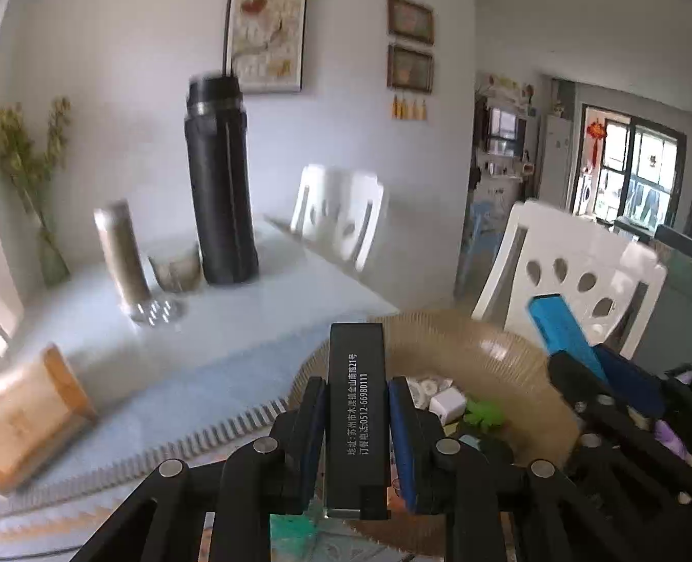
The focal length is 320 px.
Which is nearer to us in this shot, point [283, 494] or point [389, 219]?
Point [283, 494] is nearer.
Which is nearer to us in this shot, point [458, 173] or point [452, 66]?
Point [452, 66] is nearer.
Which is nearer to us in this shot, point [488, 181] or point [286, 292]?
Point [286, 292] is nearer.
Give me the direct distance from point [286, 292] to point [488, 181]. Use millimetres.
3791 millimetres or so.
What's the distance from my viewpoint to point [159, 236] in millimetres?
It's roughly 824 millimetres from the lens.
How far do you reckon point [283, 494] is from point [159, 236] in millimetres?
Around 955 millimetres.
